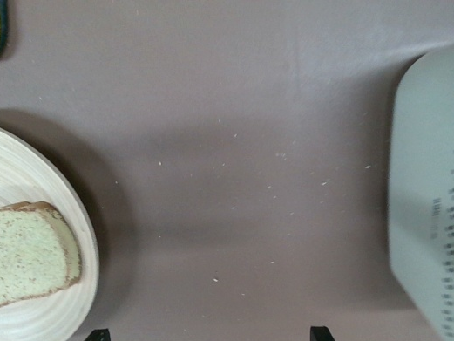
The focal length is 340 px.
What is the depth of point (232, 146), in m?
0.349
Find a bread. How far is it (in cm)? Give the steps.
Position in the image: (18, 250)
Edge pixels: (5, 207), (29, 298)
Size in the image = √((29 − 5)² + (298 − 207)²) = 94 px
True size ≈ 10.9 cm
Distance = focal length × true size / size in the image = 340 × 10.9 / 94 = 39.4 cm
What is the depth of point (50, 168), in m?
0.330
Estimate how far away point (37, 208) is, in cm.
35.0
